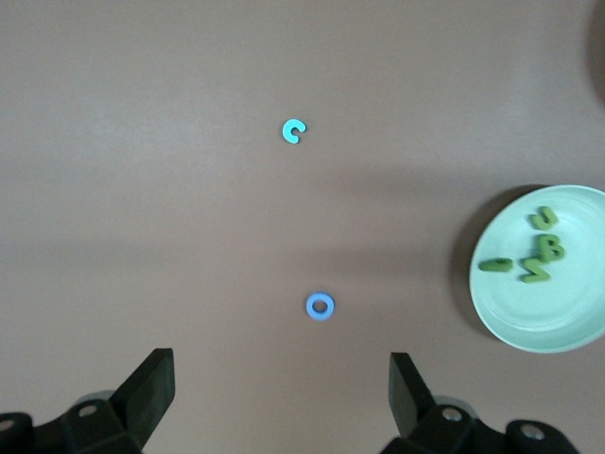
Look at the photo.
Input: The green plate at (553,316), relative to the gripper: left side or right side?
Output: right
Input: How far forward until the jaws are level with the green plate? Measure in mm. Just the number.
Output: 275
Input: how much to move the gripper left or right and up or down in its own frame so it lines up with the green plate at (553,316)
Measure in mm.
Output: right: 313 / down: 66
